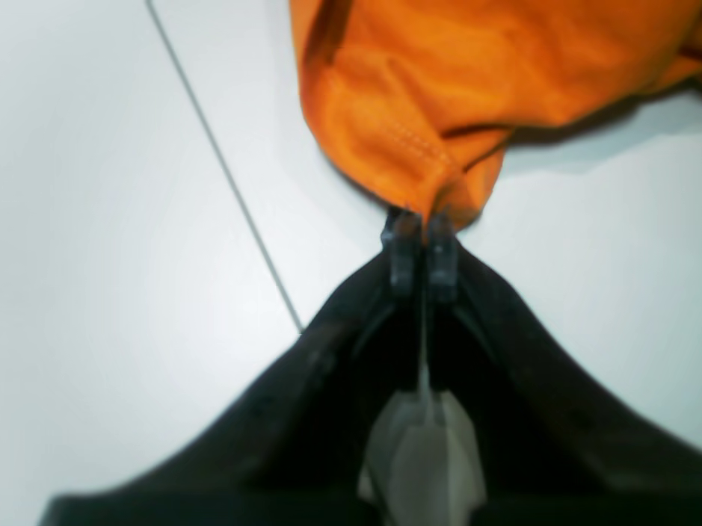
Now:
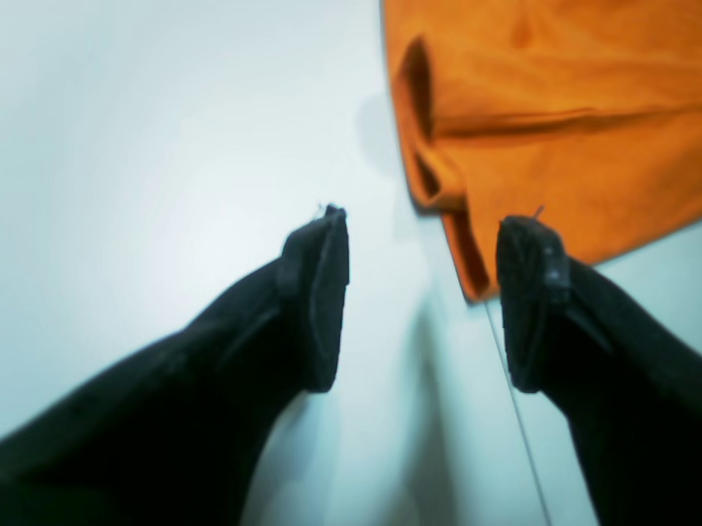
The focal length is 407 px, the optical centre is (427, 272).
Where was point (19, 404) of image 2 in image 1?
out of view
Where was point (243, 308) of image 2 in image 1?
on the gripper
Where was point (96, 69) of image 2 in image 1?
out of view
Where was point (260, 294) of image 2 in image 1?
on the gripper
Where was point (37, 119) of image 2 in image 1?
out of view
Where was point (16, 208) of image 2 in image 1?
out of view
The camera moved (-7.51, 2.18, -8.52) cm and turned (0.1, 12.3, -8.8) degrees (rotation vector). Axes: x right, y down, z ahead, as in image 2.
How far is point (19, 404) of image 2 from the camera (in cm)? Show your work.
Same point in image 1: out of view, so can't triangulate
Depth: about 12.2 cm
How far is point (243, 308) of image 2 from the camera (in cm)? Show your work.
Same point in image 1: it moves with the camera, so can't triangulate
Depth: about 7.3 cm
